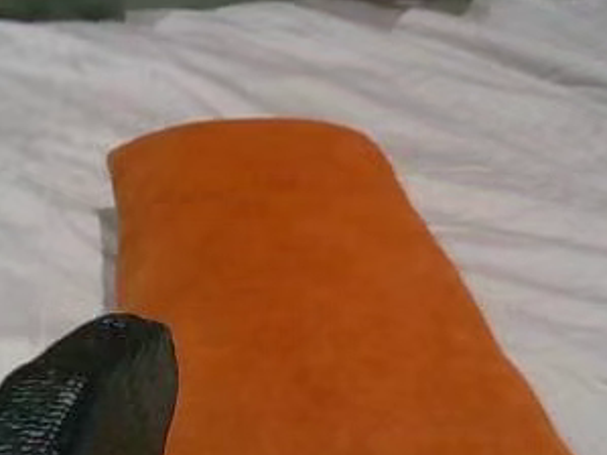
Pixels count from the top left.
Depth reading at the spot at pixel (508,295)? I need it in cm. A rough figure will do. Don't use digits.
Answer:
sixty-one centimetres
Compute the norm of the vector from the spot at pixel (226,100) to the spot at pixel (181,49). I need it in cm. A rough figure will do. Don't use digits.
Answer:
fifteen centimetres
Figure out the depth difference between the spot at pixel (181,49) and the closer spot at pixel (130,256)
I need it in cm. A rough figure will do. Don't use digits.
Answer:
fifty centimetres
